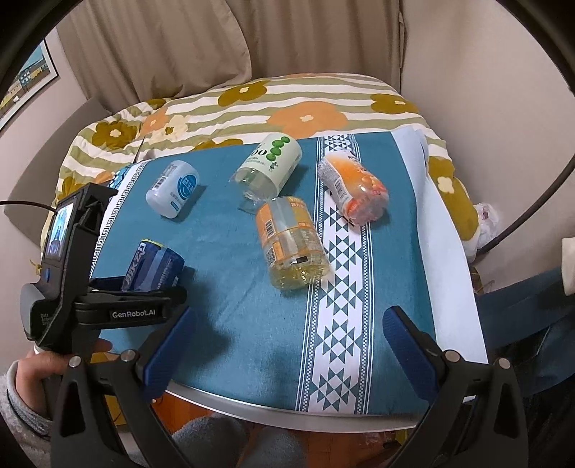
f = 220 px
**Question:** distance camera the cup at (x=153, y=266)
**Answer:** Around 21.3 cm

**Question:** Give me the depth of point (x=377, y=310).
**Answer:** Around 21.1 cm

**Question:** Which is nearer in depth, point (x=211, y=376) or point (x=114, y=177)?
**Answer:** Point (x=211, y=376)

